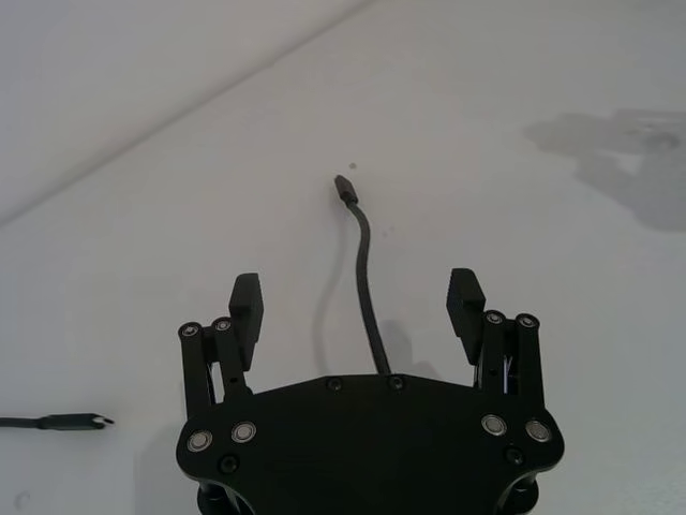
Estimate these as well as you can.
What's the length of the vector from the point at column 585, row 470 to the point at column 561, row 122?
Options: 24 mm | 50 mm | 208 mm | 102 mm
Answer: 208 mm
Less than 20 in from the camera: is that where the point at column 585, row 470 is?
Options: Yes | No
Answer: Yes
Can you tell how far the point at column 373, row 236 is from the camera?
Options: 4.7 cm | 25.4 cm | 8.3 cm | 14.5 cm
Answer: 25.4 cm
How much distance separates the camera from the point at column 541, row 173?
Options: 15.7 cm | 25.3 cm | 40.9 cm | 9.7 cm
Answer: 25.3 cm
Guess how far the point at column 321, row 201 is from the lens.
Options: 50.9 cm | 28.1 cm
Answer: 28.1 cm
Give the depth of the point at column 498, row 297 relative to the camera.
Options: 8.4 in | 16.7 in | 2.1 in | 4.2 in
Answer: 8.4 in
